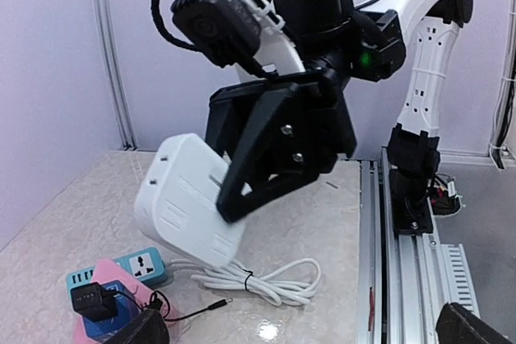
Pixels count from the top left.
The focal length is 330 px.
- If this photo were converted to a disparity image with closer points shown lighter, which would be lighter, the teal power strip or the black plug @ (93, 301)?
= the black plug
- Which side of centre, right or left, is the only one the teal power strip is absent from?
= right
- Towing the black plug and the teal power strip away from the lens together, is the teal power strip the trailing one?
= no
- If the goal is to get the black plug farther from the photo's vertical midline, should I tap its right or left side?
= right
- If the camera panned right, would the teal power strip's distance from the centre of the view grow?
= yes
